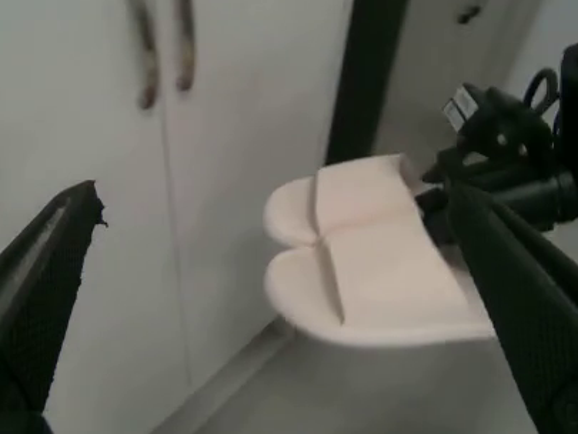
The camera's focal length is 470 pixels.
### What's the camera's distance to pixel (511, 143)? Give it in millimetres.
about 304 millimetres

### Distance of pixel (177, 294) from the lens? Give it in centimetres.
about 51.8 centimetres

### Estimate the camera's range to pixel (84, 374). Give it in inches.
about 17.4 inches

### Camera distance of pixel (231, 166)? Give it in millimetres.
about 498 millimetres

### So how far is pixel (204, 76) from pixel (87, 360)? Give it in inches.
about 11.5 inches

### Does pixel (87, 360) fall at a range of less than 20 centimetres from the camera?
nope

